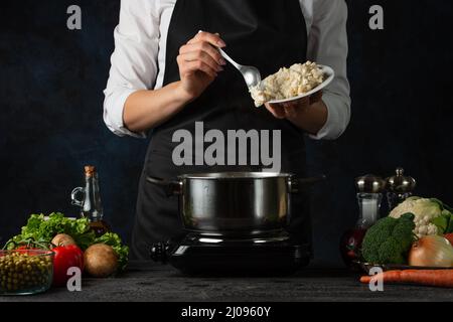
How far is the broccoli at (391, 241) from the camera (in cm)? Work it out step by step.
Edges: (363, 238), (415, 238)
Actual span ≈ 9.9 cm
Span in pixels = 415 - 363 = 52 px
Focal length ≈ 1200 px
Depth = focal length * actual span / span in pixels = 1200 * 9.9 / 52 = 228.5 cm
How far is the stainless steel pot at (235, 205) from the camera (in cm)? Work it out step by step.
Edges: (146, 178), (324, 178)
Actual span ≈ 34.2 cm
Span in pixels = 324 - 146 = 178 px
Depth = focal length * actual span / span in pixels = 1200 * 34.2 / 178 = 230.6 cm
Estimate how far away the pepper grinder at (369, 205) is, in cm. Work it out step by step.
Edges: (367, 174), (367, 228)
Actual span ≈ 11.3 cm
Span in pixels = 228 - 174 = 54 px
Depth = focal length * actual span / span in pixels = 1200 * 11.3 / 54 = 251.1 cm
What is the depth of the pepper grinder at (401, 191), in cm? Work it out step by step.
Edges: (397, 167), (397, 205)
Actual span ≈ 8.4 cm
Span in pixels = 205 - 167 = 38 px
Depth = focal length * actual span / span in pixels = 1200 * 8.4 / 38 = 265.3 cm
